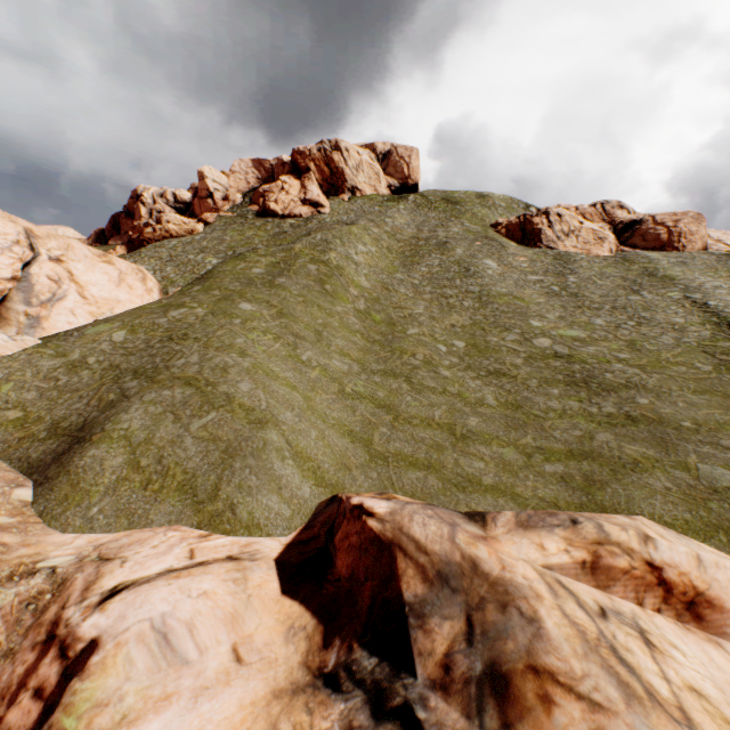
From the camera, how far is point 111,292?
82.8 ft

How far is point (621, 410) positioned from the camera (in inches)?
705

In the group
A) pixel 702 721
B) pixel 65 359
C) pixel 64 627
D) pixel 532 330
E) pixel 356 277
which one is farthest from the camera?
pixel 356 277

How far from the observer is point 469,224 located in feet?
192

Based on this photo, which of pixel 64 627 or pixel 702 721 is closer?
pixel 702 721

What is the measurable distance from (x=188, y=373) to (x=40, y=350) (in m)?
9.26

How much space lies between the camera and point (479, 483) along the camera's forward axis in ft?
46.4

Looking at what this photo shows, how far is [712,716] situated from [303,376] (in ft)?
52.8

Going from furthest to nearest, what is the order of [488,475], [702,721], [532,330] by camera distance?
[532,330], [488,475], [702,721]

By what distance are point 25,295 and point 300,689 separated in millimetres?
24610

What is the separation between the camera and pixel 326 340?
2294 cm

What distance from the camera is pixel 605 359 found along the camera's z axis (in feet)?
74.0

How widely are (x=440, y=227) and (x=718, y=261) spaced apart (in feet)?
106

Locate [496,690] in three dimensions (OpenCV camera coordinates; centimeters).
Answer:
(216, 533, 597)

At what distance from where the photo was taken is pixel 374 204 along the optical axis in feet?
213

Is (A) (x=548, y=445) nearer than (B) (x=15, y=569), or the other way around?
(B) (x=15, y=569)

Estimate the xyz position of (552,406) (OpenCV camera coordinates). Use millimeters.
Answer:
(9719, 2156, 18906)

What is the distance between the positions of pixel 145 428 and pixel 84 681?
8.10 meters

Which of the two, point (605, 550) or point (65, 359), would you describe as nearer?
point (605, 550)

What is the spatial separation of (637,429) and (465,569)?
523 inches

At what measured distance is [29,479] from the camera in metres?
11.7

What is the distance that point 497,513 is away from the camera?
10.2m

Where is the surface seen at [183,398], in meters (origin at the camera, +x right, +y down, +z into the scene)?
(-7.24, 1.34, 14.52)
